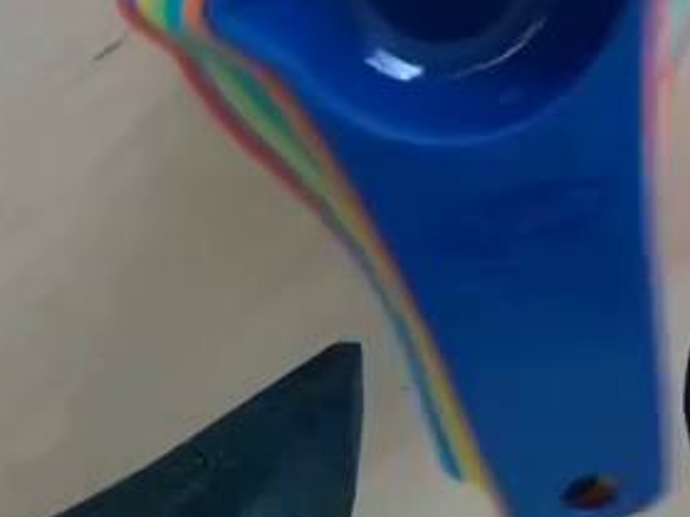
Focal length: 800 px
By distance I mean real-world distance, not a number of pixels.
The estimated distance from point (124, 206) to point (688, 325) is 136 mm.
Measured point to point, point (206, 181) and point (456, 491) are 99 mm apart.
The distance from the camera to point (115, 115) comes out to 181 mm.
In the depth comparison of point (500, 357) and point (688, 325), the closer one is point (500, 357).
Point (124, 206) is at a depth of 186 mm.
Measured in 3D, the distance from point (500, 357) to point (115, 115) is 104 mm.
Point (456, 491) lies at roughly 204 mm from the camera.
